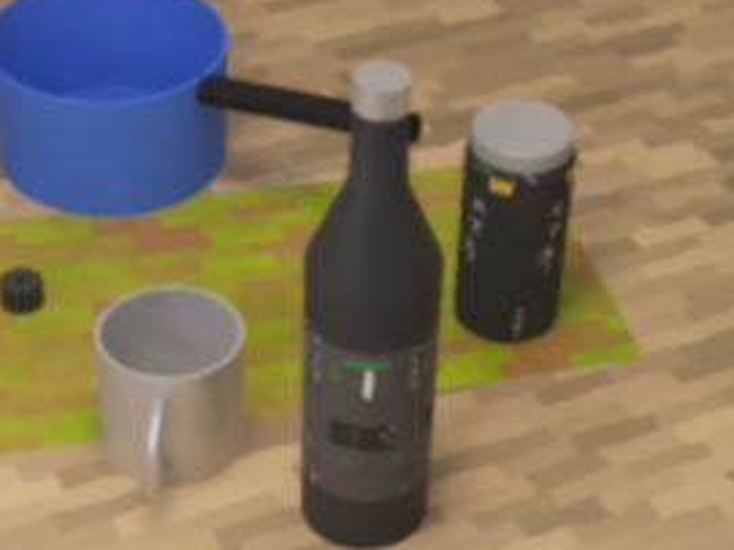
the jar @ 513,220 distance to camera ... 4.1 feet.
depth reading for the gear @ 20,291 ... 4.4 feet.
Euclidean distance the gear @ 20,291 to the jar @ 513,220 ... 1.1 feet.
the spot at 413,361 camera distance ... 3.6 feet.
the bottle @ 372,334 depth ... 3.5 feet.
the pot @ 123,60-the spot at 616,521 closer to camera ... The spot at 616,521.
